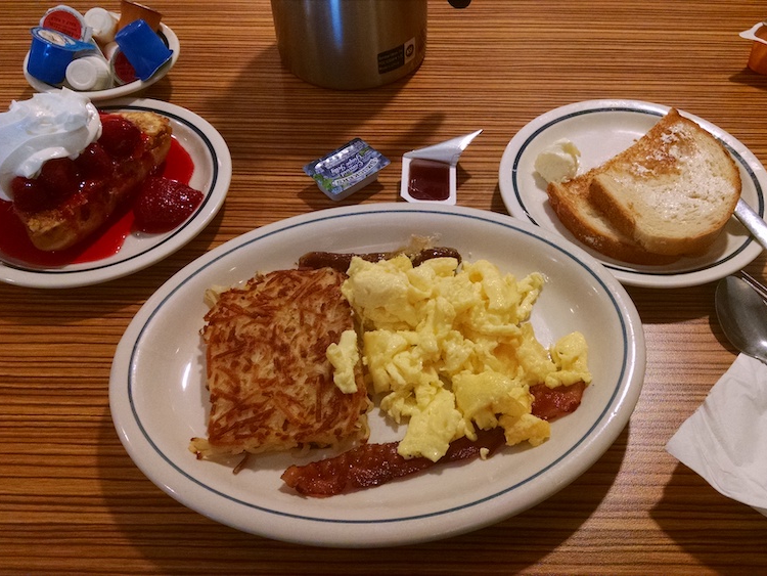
farther of the stuffed french toast @ 71,163 and the scrambled egg @ 453,350	The stuffed french toast
width (the scrambled egg @ 453,350)	11.7 centimetres
the breakfast plate @ 407,502 longest visible dimension	28.9 centimetres
depth of the breakfast plate @ 407,502	37.4 centimetres
